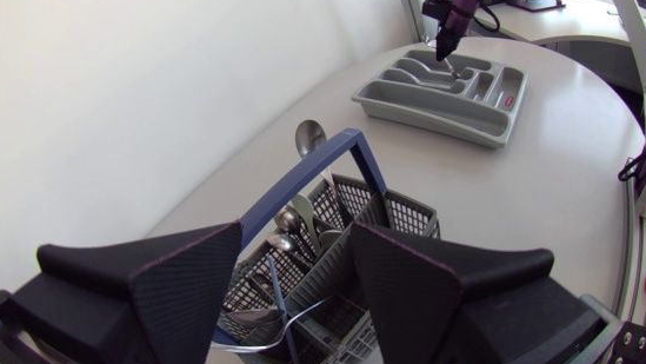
> If you stretched a string from the surface at (235,11) straight to the surface at (413,213), how long would it be, in m? Roughly is fine.
Best guess: 0.68 m.
> which one closer to camera, the surface at (413,213) or the surface at (141,140)?
The surface at (413,213), it seems.
> I want to know how far the surface at (235,11) is from the camera. Measure in m. Roughly is fine.
Roughly 0.59 m from the viewpoint.
> Is the surface at (150,47) nearer the camera than the surface at (367,179) is? Reply YES or NO.
NO.
> How far does the surface at (377,101) sit from the surface at (150,47), in m? Roughly is fine.
They're about 0.55 m apart.
> Depth estimate for the surface at (365,348), please. Measure in m. Roughly is fine.
It's roughly 0.22 m from the lens.
> Estimate how far from the lens the surface at (377,101) is. Measure in m. Roughly is fine.
Roughly 0.53 m from the viewpoint.
